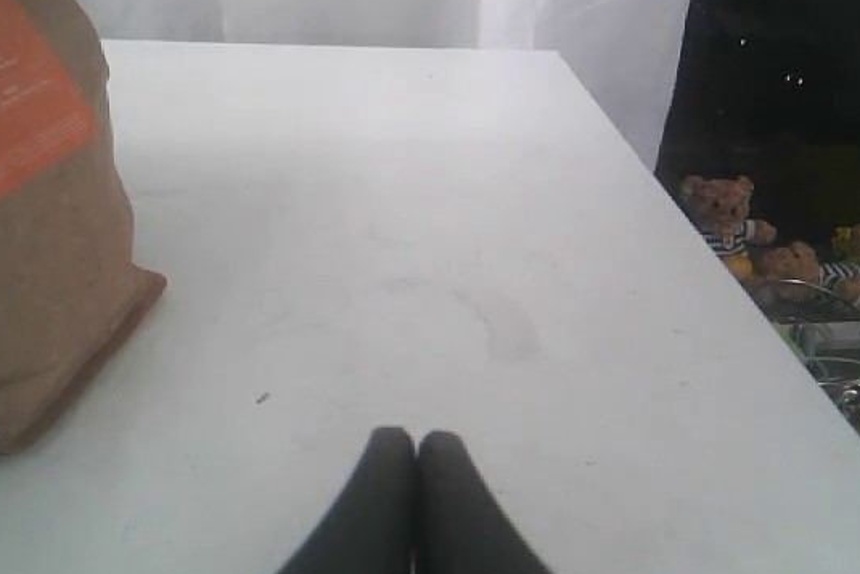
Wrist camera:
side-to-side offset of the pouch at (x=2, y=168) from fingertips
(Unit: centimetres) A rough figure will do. left: 15 cm
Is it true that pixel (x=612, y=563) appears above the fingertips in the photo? no
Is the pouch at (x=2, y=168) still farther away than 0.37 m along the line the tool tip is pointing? no
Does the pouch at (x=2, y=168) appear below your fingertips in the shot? no
